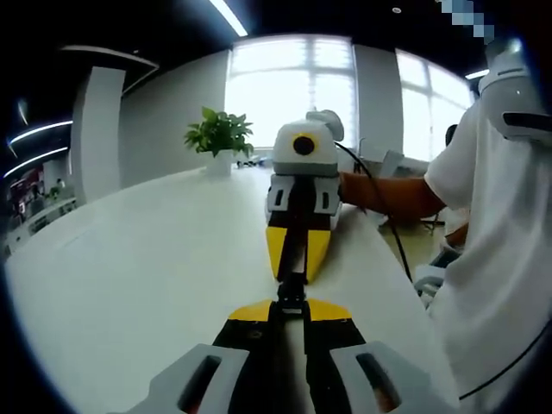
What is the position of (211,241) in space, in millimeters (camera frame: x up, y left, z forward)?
(-33, 94, 226)

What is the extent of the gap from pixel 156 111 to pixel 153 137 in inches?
16.93

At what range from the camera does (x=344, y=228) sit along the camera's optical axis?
0.868ft

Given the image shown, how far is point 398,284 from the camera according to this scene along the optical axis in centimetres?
14.2

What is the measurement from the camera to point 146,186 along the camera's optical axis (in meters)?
0.701

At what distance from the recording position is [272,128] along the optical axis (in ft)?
7.068

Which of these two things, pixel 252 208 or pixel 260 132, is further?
pixel 260 132

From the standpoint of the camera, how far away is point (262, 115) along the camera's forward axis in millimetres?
2109

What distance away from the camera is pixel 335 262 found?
0.184 metres

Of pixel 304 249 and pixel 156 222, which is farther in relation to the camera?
pixel 156 222

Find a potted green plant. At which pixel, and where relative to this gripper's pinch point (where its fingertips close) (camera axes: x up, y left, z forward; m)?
[221,136], offset (0.432, 0.296, 0.655)

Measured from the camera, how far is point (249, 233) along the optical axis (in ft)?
0.826

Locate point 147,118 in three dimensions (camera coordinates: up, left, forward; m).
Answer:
(1.597, 2.224, 2.026)

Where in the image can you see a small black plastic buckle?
(291, 291)

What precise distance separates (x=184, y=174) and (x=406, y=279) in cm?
115.9

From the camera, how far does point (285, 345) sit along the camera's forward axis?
9.6cm

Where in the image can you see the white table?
[130, 285]

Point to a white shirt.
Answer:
[492, 258]

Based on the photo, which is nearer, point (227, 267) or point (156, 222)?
point (227, 267)

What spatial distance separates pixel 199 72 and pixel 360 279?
297.5 cm

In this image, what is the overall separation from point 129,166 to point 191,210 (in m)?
3.358
